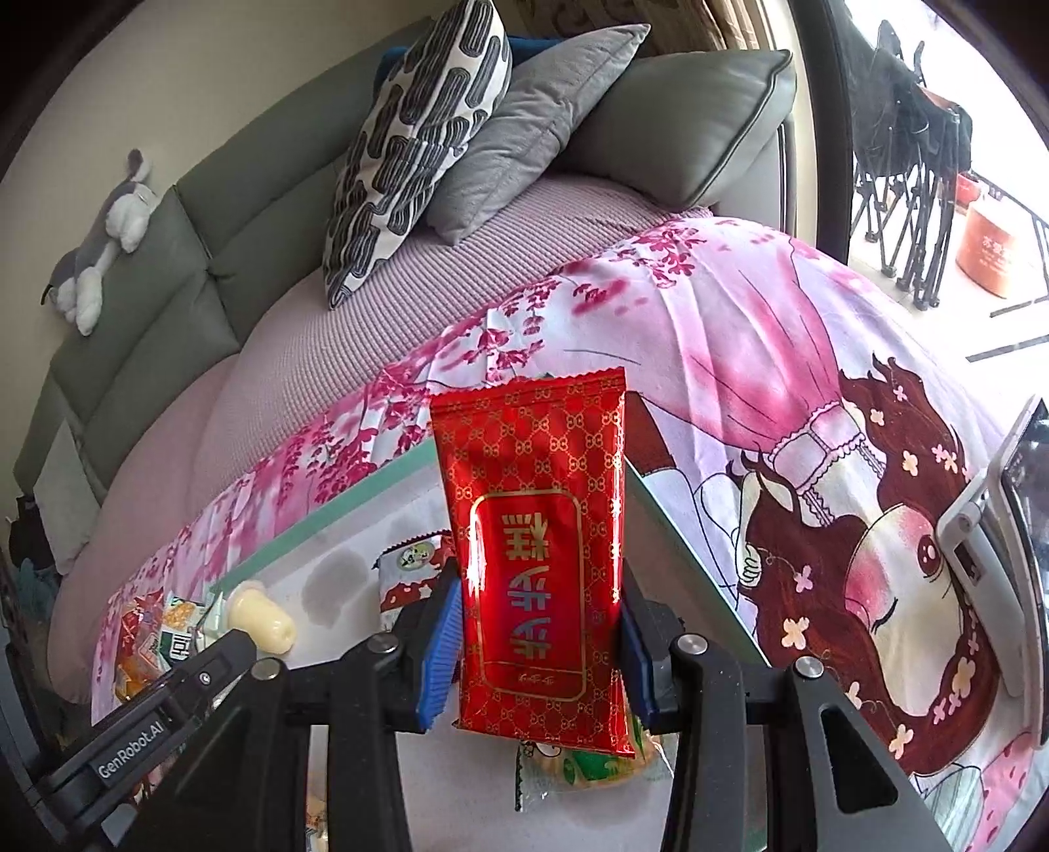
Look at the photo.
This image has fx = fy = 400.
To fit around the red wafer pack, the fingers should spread 4 cm.
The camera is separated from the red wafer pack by 10 cm.
